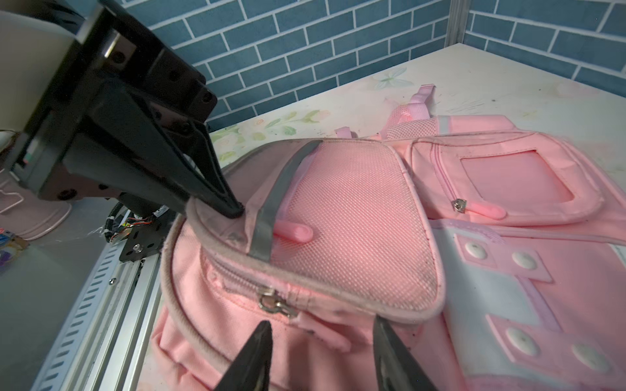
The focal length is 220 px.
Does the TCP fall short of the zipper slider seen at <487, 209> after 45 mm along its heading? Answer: yep
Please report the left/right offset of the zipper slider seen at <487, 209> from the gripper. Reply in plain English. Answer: The side-to-side move that centers the gripper on the zipper slider seen at <487, 209> is 15 cm to the right.
